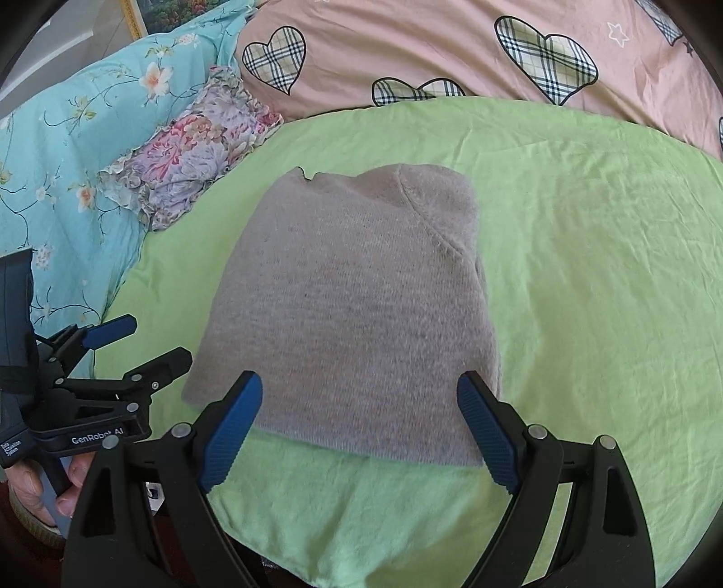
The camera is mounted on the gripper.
Query: Compute the depth of point (x=528, y=436) in camera coordinates. Answer in millimeters.
Result: 65
Query: camera to point (x=363, y=341) distance pls
Answer in millimeters.
Result: 167
Query: Which lies at the greater depth: point (x=283, y=162) or point (x=414, y=202)?
Result: point (x=283, y=162)
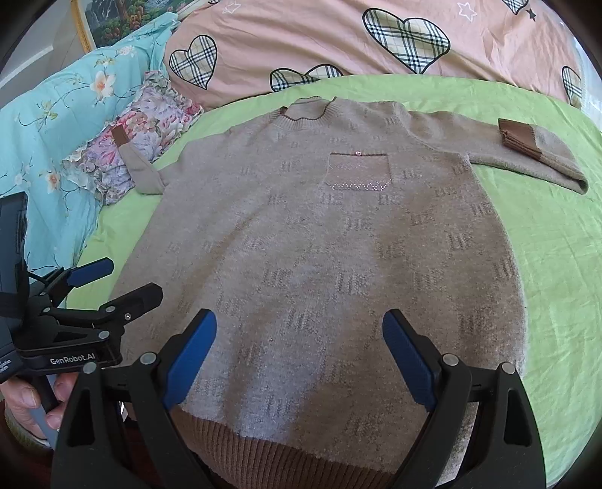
Query: Compute the depth of point (x=227, y=148) in camera coordinates. Answer in millimeters.
Result: 407
Query: camera to point (x=348, y=267) distance pls
Answer in millimeters.
Result: 191
Query: Which lies at the greater depth: point (x=420, y=165) or point (x=353, y=80)?
Result: point (x=353, y=80)
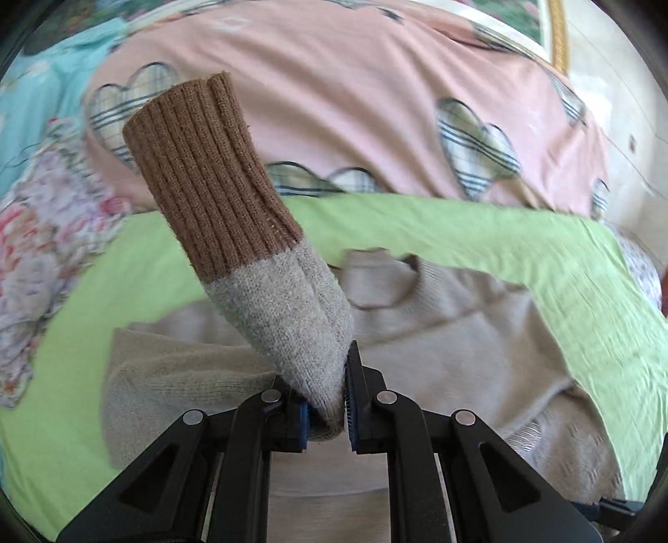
Query: Compute the depth of point (x=329, y=428) in camera coordinates. Answer in millimeters.
Result: 84
Query: camera to point (x=478, y=256) distance pls
Answer in millimeters.
Result: 346
Query: Which lies at the greater depth: point (x=497, y=328) or point (x=163, y=219)?
Result: point (x=163, y=219)
